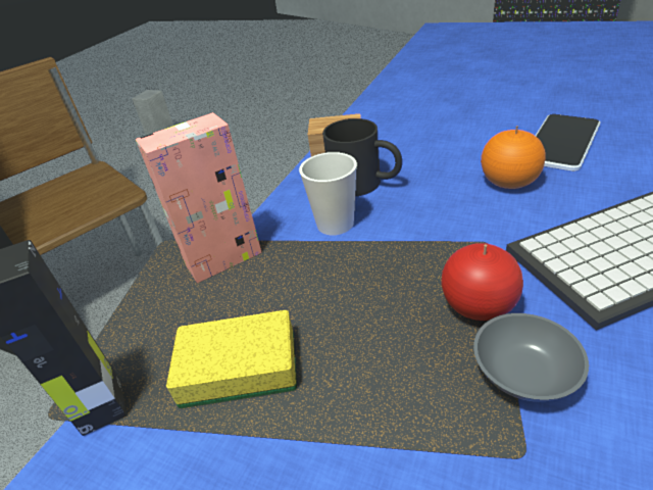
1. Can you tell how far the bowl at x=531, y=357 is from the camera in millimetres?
418
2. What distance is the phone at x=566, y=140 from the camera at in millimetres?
696
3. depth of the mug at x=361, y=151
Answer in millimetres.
619
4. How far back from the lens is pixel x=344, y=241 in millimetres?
584
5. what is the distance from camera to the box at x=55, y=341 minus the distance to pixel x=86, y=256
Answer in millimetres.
-1791
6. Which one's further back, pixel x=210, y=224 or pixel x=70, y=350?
pixel x=210, y=224
